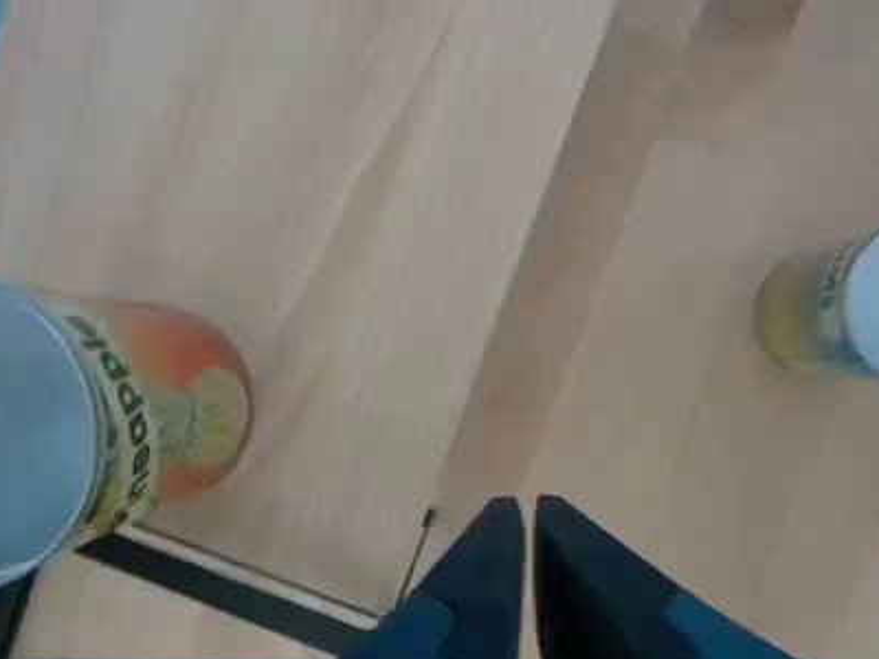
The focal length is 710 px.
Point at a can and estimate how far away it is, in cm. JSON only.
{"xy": [5, 414], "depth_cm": 15.4}
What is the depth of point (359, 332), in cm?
24.0
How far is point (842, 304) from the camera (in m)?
0.284
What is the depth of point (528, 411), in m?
0.386
